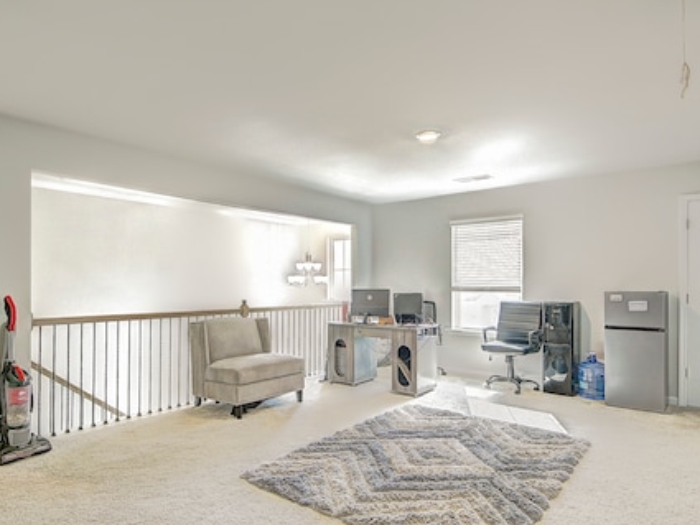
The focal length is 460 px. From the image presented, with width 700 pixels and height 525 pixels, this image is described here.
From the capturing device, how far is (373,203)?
7260 millimetres

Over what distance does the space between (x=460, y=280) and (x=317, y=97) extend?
4.06m

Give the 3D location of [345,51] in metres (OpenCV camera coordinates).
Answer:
(-0.04, -1.15, 2.57)

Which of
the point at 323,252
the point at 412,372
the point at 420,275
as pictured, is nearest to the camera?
the point at 412,372

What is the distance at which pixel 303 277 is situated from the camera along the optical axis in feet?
26.9

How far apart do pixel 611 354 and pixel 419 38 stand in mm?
4146

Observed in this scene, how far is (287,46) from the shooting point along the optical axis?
2.49 metres

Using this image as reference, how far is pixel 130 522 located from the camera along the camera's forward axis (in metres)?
2.32

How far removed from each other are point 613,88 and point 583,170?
2.37m

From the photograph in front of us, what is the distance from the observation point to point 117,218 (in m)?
6.21

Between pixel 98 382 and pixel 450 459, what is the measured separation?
4.98 m

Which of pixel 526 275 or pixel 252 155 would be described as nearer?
pixel 252 155

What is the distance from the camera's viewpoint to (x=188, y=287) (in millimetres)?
6980

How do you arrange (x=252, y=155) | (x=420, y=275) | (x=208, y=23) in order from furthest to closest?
(x=420, y=275) → (x=252, y=155) → (x=208, y=23)

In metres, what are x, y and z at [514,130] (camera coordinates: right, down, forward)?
(1.32, -1.07, 3.92)

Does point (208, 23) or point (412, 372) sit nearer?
point (208, 23)

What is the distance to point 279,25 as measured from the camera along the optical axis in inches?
90.0

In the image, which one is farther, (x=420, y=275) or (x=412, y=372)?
(x=420, y=275)

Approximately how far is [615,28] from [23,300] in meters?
4.22

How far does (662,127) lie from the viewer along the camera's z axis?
13.0 ft

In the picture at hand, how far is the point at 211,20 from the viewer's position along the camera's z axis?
2.23 m

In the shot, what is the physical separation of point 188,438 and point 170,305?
3442 mm

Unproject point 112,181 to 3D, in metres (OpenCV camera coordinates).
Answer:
(-2.12, -0.71, 3.98)
